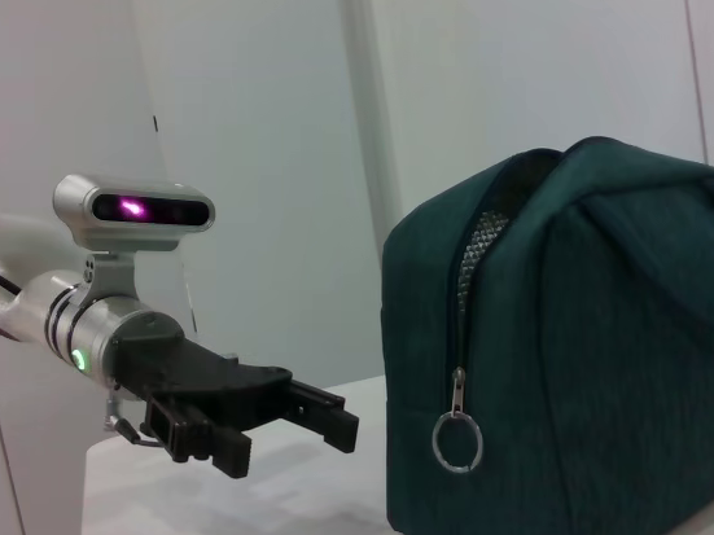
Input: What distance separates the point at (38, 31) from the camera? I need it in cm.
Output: ~115.4 centimetres.
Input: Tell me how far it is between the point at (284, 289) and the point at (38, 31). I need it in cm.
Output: ~52.9 centimetres.
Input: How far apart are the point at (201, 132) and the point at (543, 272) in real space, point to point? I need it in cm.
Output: ~93.0 centimetres.
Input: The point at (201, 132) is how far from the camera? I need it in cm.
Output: ~121.1 centimetres.
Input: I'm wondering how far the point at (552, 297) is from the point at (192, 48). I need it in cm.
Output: ~94.9 centimetres.
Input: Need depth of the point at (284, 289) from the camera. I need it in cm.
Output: ~127.7 centimetres.
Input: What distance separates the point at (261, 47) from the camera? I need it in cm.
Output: ~119.7 centimetres.
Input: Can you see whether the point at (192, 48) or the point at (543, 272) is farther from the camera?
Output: The point at (192, 48).
